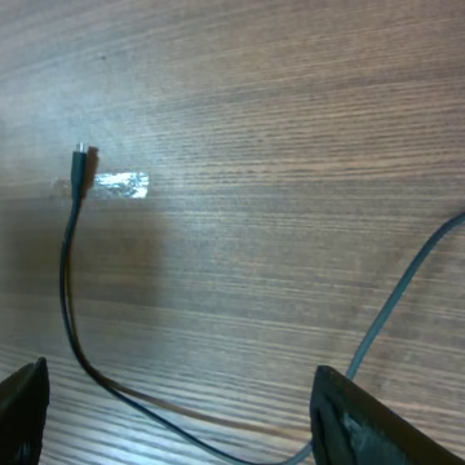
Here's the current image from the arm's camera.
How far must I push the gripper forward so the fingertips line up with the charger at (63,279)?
20.1 cm forward.
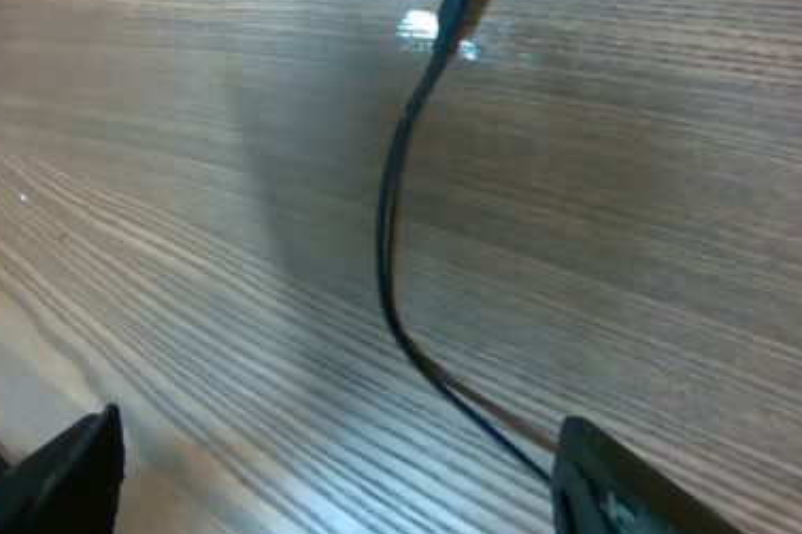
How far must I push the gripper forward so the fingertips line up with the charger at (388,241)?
20.6 cm forward.
